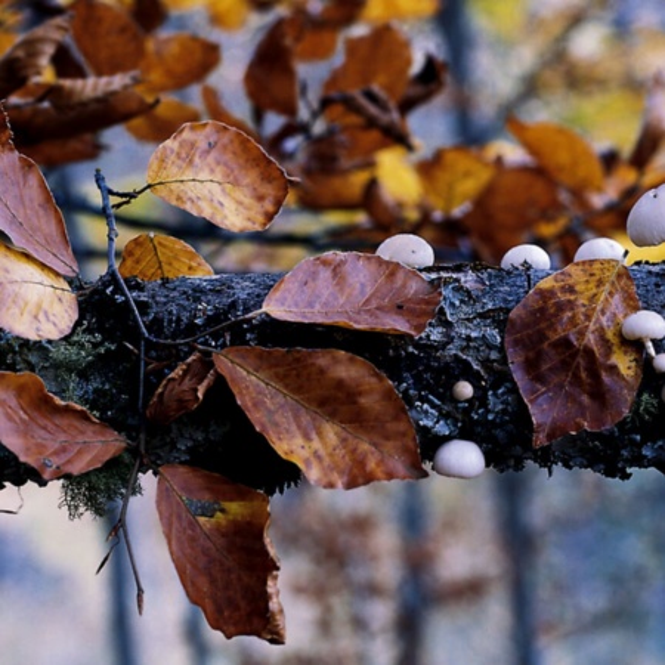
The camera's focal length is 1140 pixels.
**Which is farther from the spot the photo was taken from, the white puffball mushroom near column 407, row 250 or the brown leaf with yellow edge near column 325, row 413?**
The white puffball mushroom.

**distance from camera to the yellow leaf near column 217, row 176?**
Approximately 0.393 metres.

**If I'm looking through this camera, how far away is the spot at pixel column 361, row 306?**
Approximately 0.370 metres.

